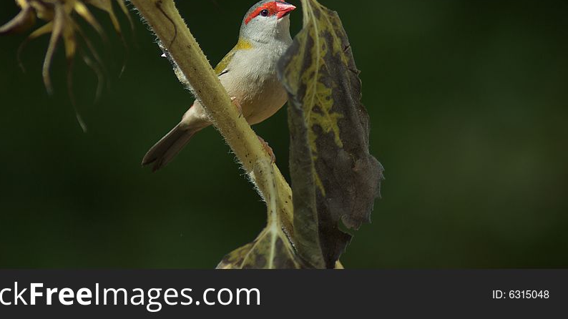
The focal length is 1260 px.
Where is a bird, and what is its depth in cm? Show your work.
Position in the image: (240, 77)
Edges: (154, 170), (295, 7)
Apparent span = sqrt((295 - 154)^2 + (170 - 7)^2) = 216 px
Physical span ≈ 10.3 cm
Distance from the camera = focal length * physical span / apparent span = 1260 * 10.3 / 216 = 60.1 cm
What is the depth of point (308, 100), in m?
0.392
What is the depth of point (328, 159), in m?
0.397
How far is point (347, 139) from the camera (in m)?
0.403
